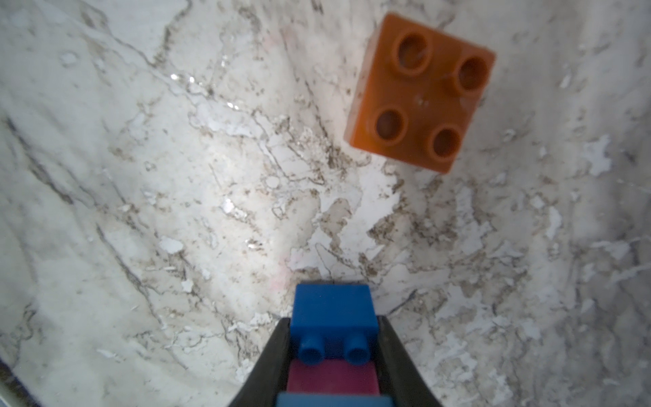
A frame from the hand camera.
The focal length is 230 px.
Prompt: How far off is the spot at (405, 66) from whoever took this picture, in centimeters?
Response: ~5.9 cm

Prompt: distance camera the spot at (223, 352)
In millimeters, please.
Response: ~112 mm

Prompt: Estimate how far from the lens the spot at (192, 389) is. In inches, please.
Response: ~4.7 in

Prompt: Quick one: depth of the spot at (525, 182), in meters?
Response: ~0.092 m

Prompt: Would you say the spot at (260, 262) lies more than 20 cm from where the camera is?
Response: no

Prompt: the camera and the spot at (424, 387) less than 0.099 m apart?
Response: yes

